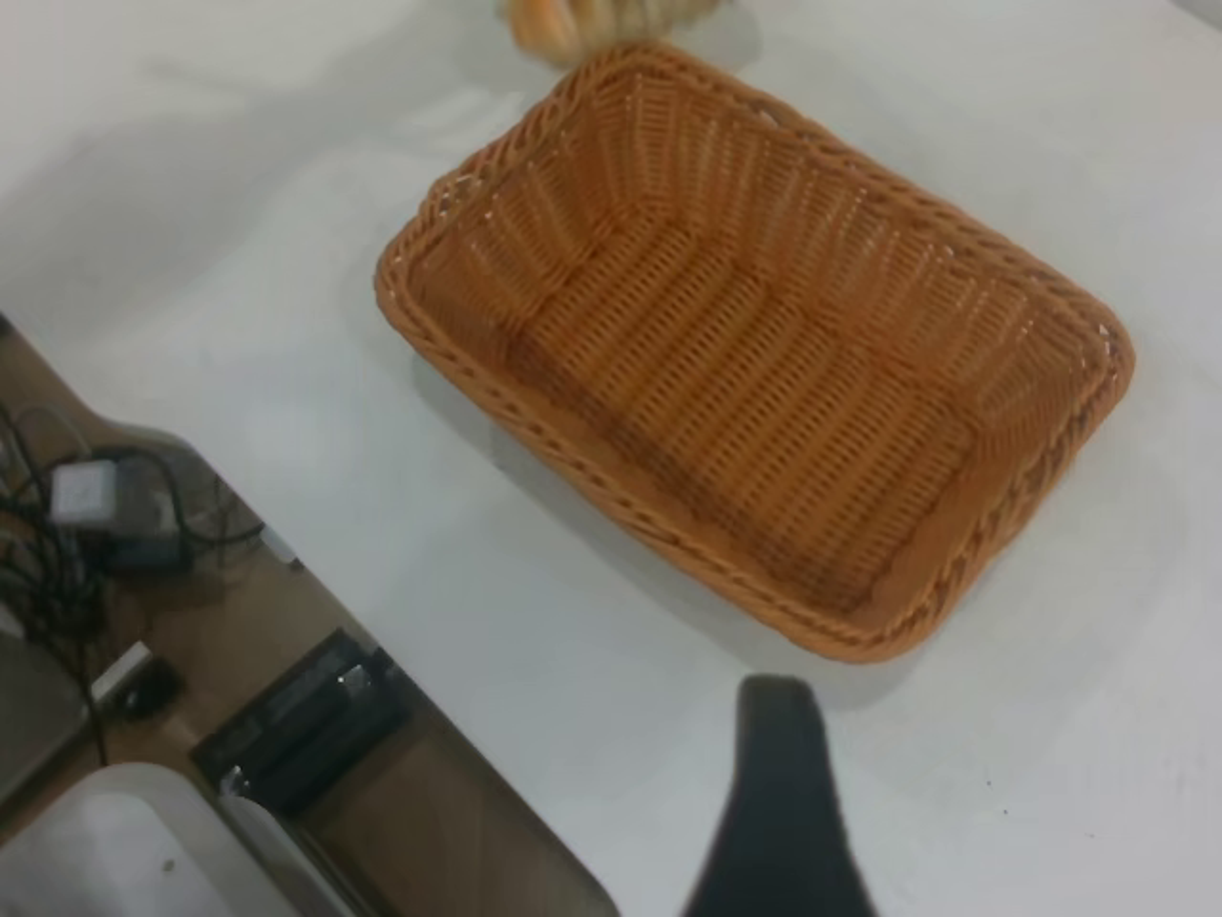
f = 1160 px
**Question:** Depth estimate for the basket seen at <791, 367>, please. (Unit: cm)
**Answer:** 59.0 cm, roughly.

